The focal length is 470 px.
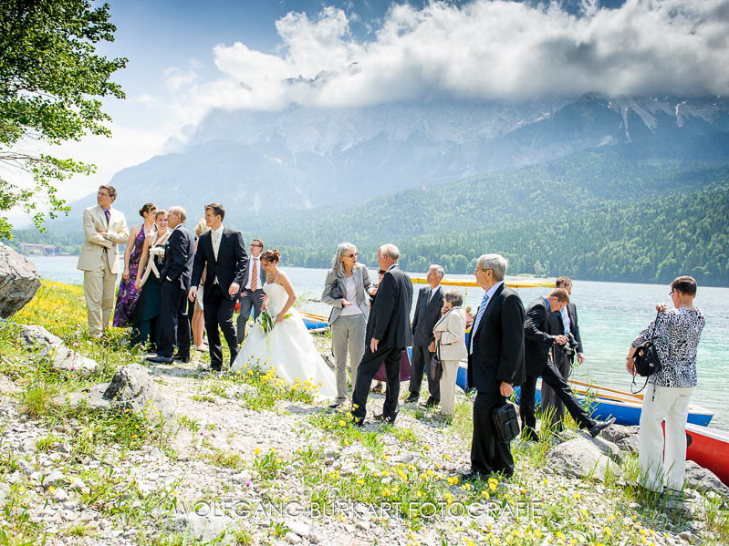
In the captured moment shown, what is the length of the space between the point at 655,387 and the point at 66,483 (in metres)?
5.48

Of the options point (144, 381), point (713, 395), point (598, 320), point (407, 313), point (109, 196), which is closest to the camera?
point (144, 381)

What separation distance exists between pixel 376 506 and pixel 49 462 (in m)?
2.55

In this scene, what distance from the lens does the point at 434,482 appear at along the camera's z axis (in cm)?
455

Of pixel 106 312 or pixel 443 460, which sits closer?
pixel 443 460

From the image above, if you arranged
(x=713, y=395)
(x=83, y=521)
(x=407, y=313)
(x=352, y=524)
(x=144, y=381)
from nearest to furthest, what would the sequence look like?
(x=83, y=521), (x=352, y=524), (x=144, y=381), (x=407, y=313), (x=713, y=395)

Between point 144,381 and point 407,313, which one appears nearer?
point 144,381

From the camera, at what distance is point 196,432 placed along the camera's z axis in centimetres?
473

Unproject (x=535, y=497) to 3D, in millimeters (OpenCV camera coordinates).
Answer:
(1619, 2132, 4523)

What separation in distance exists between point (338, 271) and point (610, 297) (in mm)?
80357

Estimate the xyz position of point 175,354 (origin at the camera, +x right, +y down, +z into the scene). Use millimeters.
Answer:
(-3196, 1374, 7955)

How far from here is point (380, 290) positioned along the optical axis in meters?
5.83

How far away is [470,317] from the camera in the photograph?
451 inches

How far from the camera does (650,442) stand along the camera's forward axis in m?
5.15

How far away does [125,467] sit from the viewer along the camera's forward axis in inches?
148

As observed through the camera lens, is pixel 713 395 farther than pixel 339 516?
Yes

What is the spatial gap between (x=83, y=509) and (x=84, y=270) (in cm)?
553

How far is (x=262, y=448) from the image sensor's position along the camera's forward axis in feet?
15.5

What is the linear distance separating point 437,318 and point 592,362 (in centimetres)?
1899

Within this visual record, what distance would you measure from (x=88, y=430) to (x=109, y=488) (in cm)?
85

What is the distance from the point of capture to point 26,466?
342 cm

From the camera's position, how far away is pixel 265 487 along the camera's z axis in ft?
12.7

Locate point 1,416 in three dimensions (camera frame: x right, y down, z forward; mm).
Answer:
(-3191, 1259, 4107)
